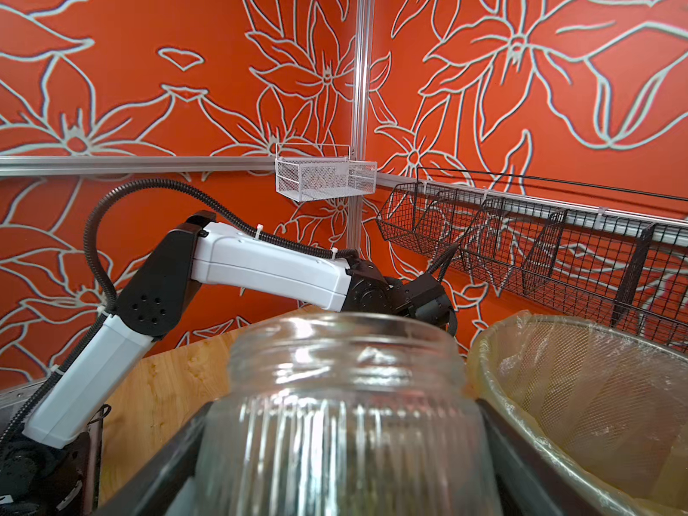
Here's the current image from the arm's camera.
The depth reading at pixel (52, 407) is 37 cm.
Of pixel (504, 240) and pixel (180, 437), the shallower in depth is pixel (180, 437).
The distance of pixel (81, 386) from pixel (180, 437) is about 43 cm.
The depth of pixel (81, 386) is 37 cm.
